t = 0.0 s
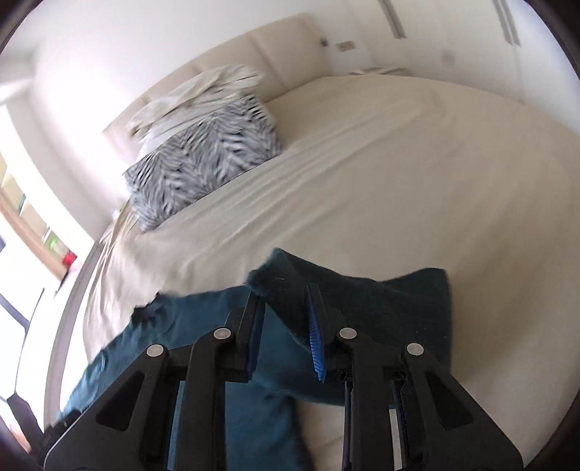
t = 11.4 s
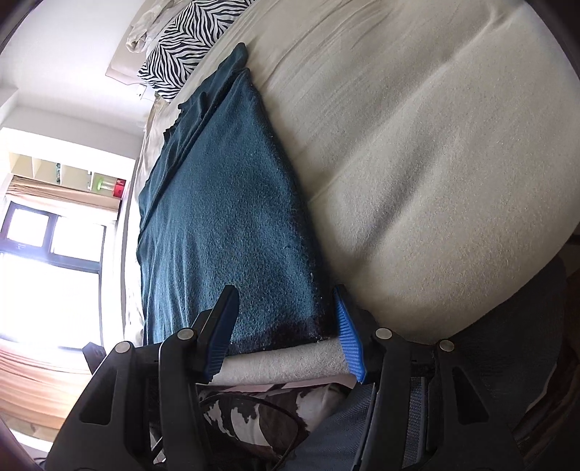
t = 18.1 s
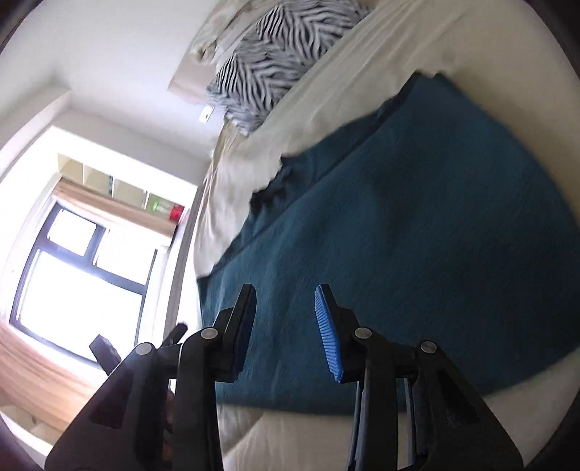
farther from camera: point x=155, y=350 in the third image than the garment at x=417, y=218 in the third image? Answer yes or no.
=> No
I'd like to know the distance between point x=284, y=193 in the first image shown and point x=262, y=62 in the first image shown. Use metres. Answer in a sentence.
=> distance from point x=284, y=193 in the first image shown to point x=262, y=62 in the first image shown is roughly 1.401 meters
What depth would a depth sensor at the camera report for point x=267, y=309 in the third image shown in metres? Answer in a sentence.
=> From where the picture was taken, point x=267, y=309 in the third image shown is about 0.235 meters away.
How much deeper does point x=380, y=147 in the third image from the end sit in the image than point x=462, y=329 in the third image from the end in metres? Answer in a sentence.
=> Depth-wise, point x=380, y=147 in the third image from the end exceeds point x=462, y=329 in the third image from the end by 0.255 meters.
